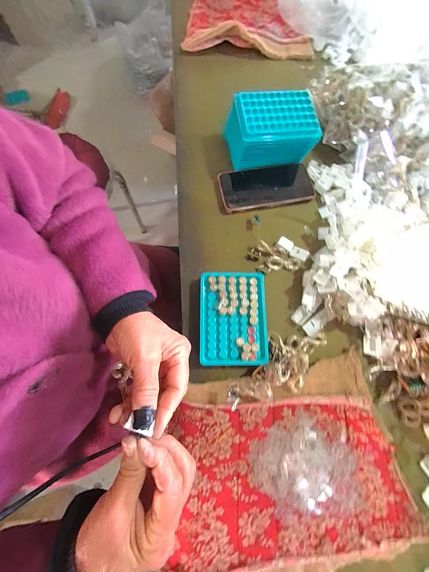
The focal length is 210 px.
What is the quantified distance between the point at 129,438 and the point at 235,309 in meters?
0.190

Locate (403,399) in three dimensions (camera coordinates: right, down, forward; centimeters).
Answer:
(27.7, 16.6, 31.3)

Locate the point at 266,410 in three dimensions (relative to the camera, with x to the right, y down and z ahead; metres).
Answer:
(0.071, 0.168, 0.289)

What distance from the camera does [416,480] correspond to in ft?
0.953

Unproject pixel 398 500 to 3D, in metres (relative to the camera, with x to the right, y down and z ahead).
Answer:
(0.238, 0.278, 0.276)

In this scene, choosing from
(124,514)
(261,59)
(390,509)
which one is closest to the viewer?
(124,514)

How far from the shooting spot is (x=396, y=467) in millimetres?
288

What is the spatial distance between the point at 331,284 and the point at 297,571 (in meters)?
0.347

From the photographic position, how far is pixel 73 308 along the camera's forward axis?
0.222 metres

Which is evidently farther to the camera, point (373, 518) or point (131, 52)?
point (131, 52)

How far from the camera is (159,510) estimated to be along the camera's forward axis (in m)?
0.179

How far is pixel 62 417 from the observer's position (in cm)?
24.5

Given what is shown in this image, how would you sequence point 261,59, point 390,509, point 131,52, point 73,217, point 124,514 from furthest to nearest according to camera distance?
point 131,52 → point 261,59 → point 390,509 → point 73,217 → point 124,514

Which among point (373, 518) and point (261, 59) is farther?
point (261, 59)

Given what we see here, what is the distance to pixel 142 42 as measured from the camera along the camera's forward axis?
117.4 centimetres

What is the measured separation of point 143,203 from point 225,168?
916 mm

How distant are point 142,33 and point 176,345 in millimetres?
1702

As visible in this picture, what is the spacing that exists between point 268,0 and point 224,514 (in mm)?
995

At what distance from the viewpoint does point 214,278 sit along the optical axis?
0.318 meters

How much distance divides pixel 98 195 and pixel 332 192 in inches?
15.05

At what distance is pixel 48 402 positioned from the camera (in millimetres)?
228

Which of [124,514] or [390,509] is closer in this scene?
[124,514]

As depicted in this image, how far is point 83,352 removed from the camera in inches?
9.92
